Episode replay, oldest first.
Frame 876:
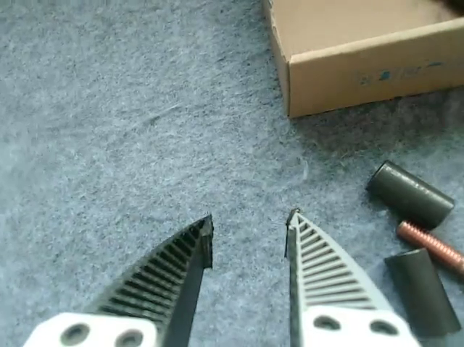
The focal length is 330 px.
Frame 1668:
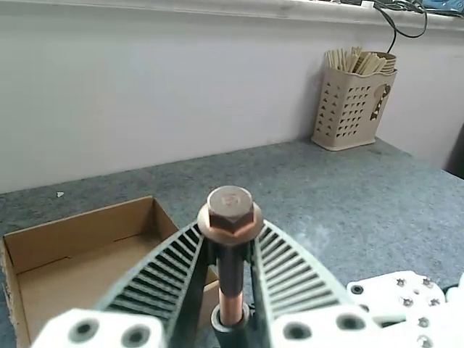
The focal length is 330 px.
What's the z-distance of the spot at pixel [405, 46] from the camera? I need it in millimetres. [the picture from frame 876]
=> Estimated at 137 millimetres.
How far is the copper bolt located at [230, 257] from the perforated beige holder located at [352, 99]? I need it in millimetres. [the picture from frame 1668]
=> It's about 606 millimetres.
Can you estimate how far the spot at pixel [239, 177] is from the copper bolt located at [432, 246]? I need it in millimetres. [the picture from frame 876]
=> They're about 97 millimetres apart.
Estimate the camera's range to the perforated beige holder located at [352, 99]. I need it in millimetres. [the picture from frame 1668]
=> Its depth is about 645 millimetres.
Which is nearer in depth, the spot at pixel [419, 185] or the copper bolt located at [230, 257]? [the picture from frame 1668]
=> The copper bolt located at [230, 257] is in front.
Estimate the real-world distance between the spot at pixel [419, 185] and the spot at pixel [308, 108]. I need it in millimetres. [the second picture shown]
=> It comes to 254 millimetres.
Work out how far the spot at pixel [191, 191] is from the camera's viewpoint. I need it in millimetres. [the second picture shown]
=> 495 millimetres or so.
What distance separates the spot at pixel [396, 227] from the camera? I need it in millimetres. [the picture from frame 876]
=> Looks like 158 millimetres.
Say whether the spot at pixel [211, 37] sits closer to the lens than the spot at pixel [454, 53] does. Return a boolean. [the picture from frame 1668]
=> true
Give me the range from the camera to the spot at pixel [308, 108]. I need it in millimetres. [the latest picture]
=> It's roughly 684 millimetres from the lens.
